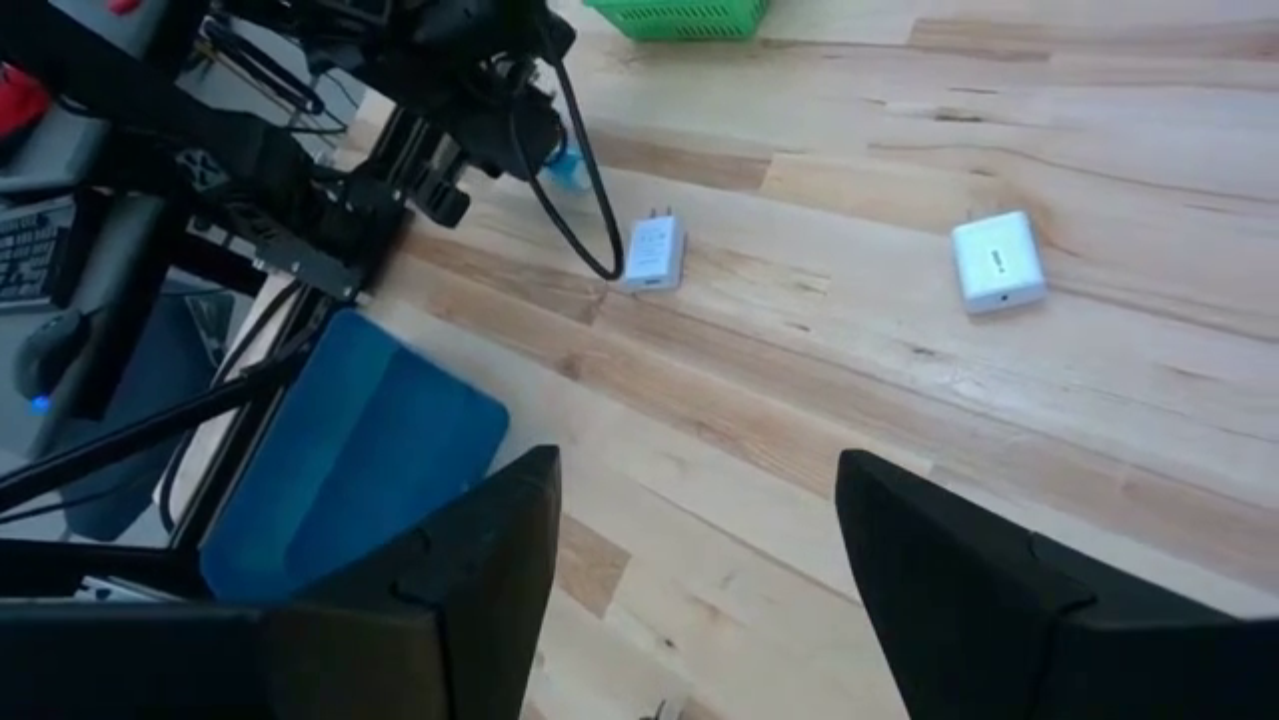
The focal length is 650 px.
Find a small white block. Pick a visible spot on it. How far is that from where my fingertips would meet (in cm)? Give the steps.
Where the fingertips would meet: pixel (703, 474), depth ≈ 10.9 cm
Small white block: pixel (656, 249), depth ≈ 46.9 cm
Forward = object depth − fingertip depth = 46.9 − 10.9 = 36.0 cm
Right of the fingertips ≈ 0.1 cm
Down from the fingertips ≈ -10.1 cm
Total distance = √(forward² + right² + down²) = √(36.0² + 0.1² + (-10.1)²) = 37.4 cm
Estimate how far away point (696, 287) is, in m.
0.47
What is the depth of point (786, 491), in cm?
39.5
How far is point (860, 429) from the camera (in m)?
0.39
